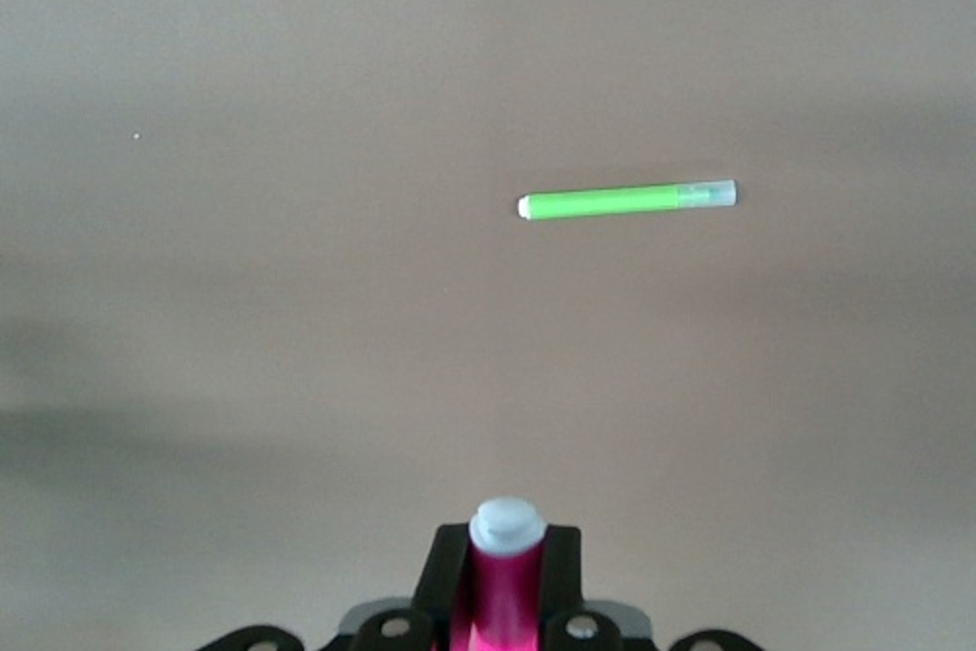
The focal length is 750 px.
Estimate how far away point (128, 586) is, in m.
0.62
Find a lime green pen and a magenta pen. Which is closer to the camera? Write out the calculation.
Lime green pen: at (539, 206), depth ~ 47.0 cm
Magenta pen: at (508, 526), depth ~ 14.5 cm
Comparison: 14.5 < 47.0
Closer to the camera: magenta pen
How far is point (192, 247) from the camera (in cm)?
49.5
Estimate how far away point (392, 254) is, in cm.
49.0
